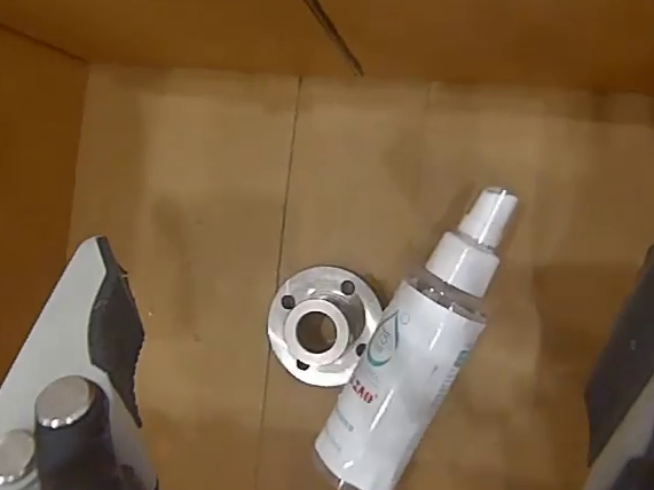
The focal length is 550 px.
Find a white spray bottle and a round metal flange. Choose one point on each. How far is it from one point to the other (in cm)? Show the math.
White spray bottle: pixel (410, 349), depth ≈ 20.9 cm
Round metal flange: pixel (318, 326), depth ≈ 25.1 cm
Difference across the image ≈ 3.9 cm
Depth difference = 25.1 - 20.9 = 4.2 cm
Distance = √(difference across the image² + depth difference²) = √(3.9² + 4.2²) = 5.7 cm
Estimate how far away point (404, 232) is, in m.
0.252
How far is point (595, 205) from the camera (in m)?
0.236
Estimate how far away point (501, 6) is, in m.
0.168
